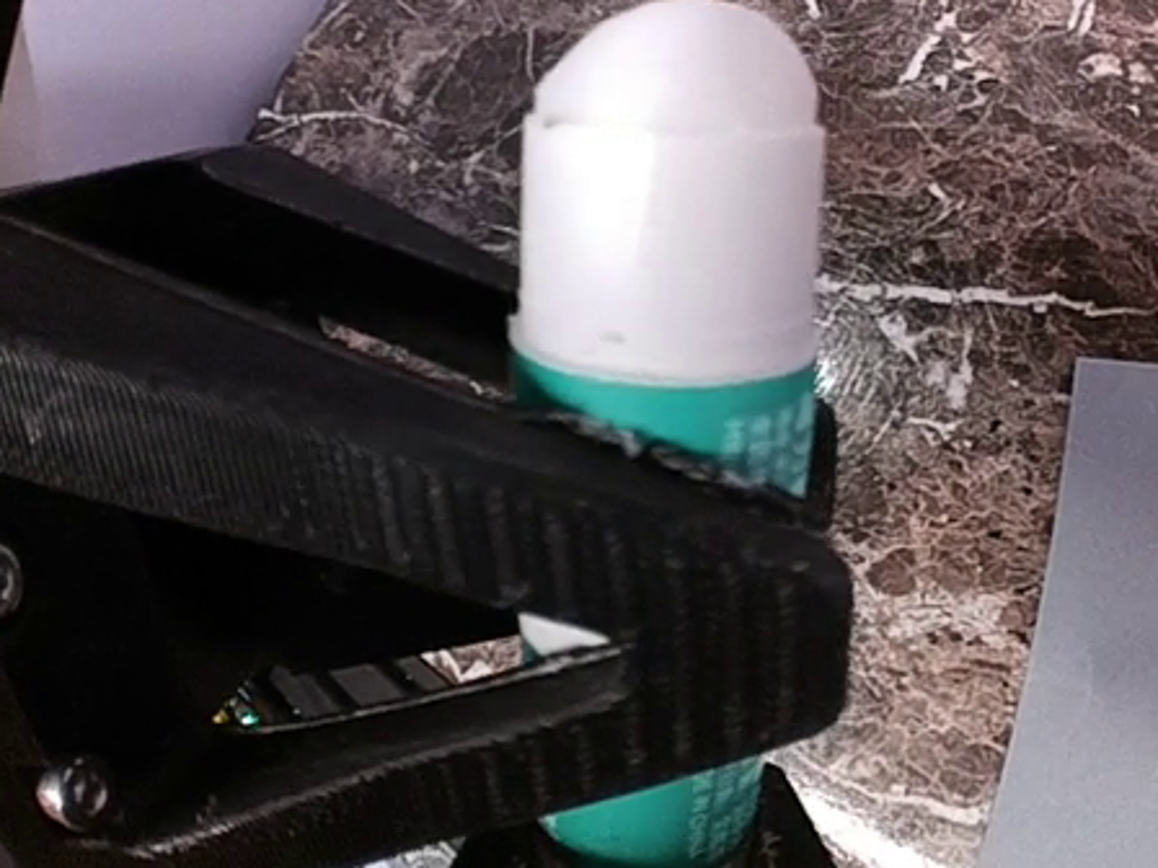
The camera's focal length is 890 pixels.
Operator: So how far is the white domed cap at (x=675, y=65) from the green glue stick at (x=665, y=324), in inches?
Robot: About 0.7 inches apart.
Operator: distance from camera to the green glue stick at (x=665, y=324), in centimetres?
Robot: Close to 5.7 centimetres.
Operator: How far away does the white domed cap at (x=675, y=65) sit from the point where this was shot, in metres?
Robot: Roughly 0.056 metres.
